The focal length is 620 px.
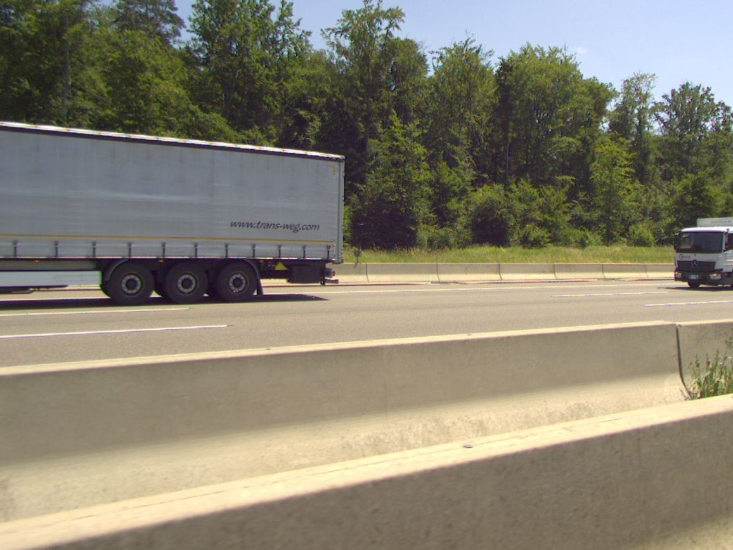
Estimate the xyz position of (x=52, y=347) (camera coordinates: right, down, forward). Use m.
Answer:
(-4.29, 0.95, 8.91)

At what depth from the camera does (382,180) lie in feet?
61.1

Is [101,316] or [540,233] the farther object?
[540,233]

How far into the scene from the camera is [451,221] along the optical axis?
56.0 m

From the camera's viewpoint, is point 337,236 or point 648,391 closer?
point 648,391

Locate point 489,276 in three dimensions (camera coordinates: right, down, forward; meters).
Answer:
(5.62, 0.06, 28.29)

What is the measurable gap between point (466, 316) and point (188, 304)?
6.80m

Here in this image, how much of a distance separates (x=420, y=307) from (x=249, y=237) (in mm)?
5204

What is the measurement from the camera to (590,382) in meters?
4.99

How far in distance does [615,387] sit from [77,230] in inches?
526

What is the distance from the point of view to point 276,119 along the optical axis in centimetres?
7051

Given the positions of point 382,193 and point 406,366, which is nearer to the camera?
point 406,366

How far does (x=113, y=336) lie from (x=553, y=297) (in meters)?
12.7

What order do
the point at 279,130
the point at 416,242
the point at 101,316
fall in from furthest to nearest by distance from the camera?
the point at 279,130 → the point at 416,242 → the point at 101,316

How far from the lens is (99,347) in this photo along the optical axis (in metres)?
9.02

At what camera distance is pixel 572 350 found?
491cm

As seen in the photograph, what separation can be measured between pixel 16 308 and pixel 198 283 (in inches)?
158

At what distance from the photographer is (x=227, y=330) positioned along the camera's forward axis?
1076cm

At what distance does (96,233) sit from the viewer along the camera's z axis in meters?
15.2

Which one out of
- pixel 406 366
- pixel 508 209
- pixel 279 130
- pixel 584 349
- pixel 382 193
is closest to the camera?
pixel 406 366

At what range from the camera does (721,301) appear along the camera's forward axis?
58.0 ft

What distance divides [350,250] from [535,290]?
275 inches

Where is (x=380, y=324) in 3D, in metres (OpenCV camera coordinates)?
(0.27, 0.87, 11.56)
